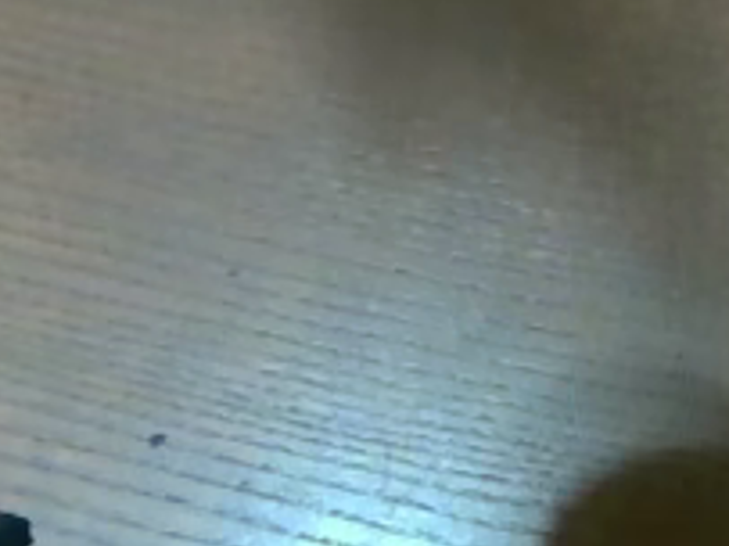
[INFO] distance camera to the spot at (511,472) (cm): 24.7
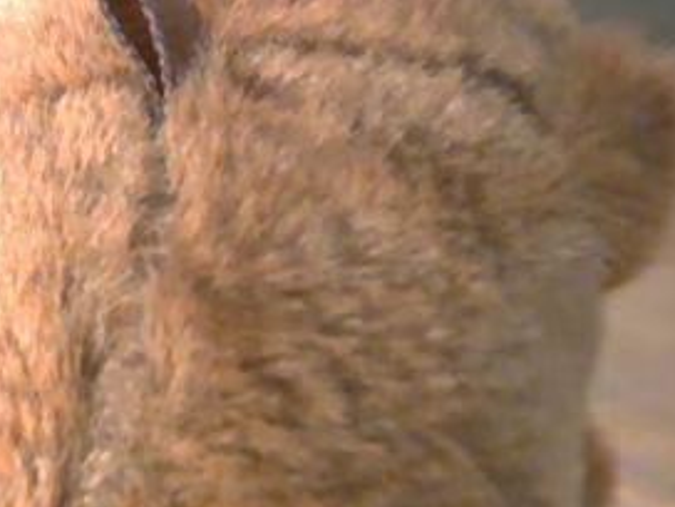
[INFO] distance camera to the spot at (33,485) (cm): 6.2
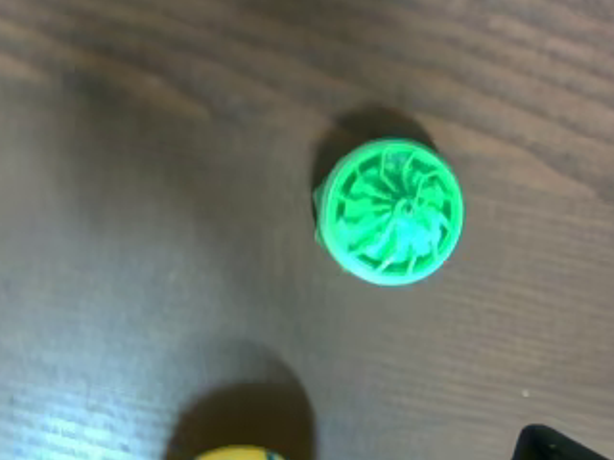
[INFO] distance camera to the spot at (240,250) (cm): 24.3
